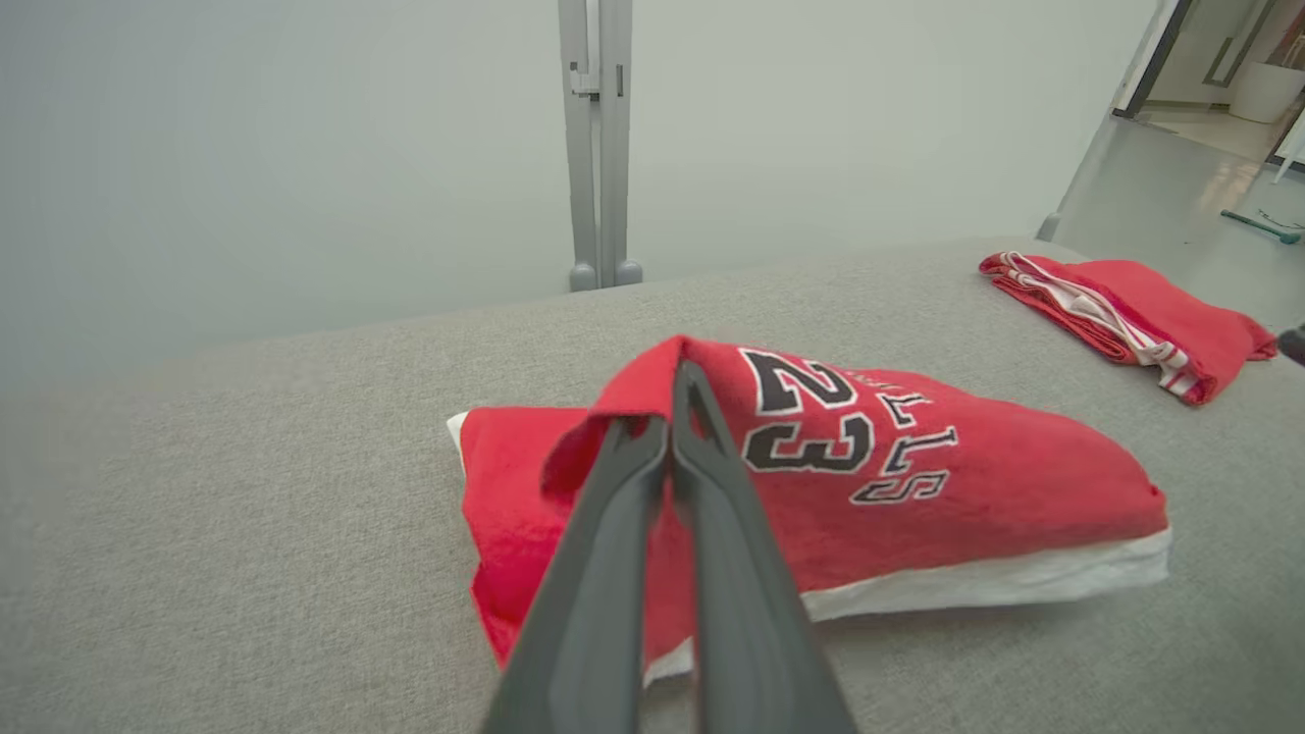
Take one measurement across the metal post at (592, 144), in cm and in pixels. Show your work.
True size: about 8.0 cm
Edge pixels: (567, 145), (629, 143)
Size in pixels = sqrt((629 - 567)^2 + (145 - 143)^2) = 62 px
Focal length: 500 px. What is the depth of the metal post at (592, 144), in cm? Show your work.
Distance = focal length * true size / size in pixels = 500 * 8.0 / 62 = 64.5 cm
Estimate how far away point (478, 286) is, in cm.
70.0
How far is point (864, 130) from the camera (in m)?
0.747
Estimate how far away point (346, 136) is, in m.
0.543
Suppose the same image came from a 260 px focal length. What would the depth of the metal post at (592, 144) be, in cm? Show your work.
Distance = focal length * true size / size in pixels = 260 * 8.0 / 62 = 33.5 cm
